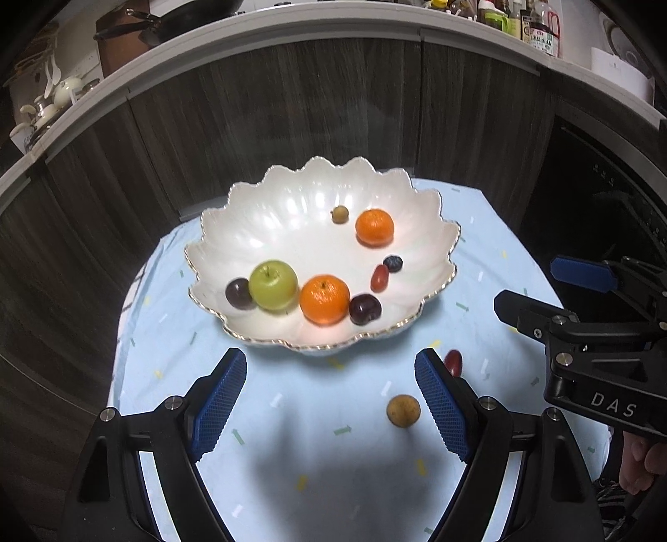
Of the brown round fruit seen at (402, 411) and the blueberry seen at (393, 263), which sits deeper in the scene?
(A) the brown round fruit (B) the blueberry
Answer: (B)
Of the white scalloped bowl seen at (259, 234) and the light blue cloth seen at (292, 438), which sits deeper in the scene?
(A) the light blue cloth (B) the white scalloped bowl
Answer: (B)
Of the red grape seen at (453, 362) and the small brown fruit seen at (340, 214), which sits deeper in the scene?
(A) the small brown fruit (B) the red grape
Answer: (A)
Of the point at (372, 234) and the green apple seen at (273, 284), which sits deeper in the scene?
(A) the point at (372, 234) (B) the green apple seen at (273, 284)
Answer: (A)
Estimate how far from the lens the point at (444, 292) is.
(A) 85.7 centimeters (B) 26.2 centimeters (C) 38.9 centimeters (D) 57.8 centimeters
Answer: (B)
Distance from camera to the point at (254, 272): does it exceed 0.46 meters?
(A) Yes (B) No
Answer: (B)
